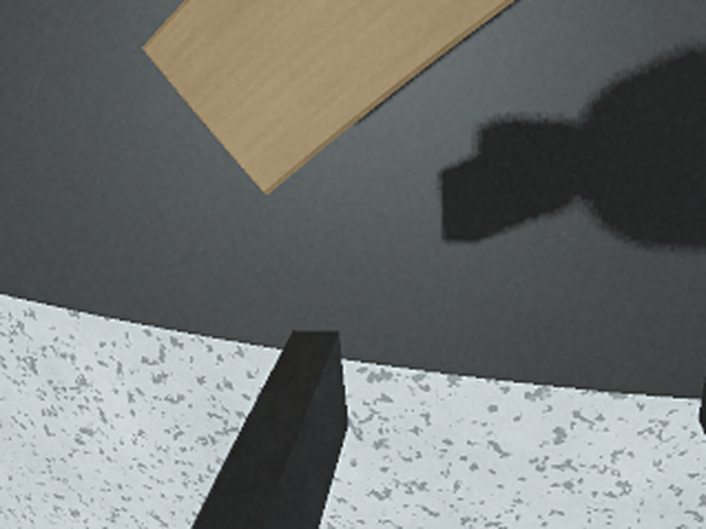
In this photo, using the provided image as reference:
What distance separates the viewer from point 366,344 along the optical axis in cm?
23.9

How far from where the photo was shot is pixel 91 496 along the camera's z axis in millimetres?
338

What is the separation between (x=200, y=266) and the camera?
242 millimetres

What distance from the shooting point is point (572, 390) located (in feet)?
0.752

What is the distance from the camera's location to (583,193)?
0.193 m

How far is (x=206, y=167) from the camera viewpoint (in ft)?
0.727
